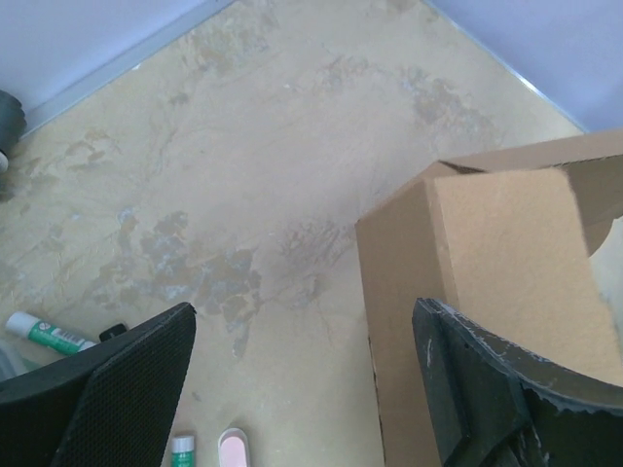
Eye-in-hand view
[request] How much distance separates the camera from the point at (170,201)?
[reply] approximately 47.7 cm
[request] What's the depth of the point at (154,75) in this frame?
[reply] approximately 52.8 cm
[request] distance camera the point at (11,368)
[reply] approximately 29.7 cm
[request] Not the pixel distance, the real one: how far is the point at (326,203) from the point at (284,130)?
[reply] approximately 11.0 cm
